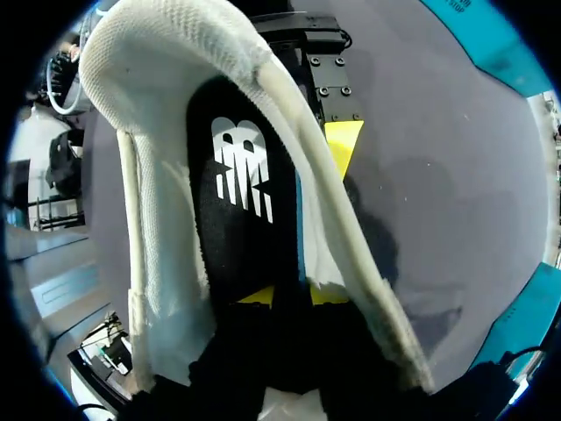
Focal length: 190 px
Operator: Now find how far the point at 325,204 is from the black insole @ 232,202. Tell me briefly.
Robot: It comes to 0.052m.
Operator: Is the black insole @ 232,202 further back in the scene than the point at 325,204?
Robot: yes
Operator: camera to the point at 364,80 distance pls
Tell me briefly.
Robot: About 0.109m.
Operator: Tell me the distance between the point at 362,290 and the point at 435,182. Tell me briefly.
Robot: approx 0.111m
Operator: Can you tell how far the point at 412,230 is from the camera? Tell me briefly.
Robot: That's 0.121m.
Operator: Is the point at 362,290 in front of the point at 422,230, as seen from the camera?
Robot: yes
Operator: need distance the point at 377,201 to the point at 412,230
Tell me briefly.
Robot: Looks like 0.039m.
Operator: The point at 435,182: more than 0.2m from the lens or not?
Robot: no
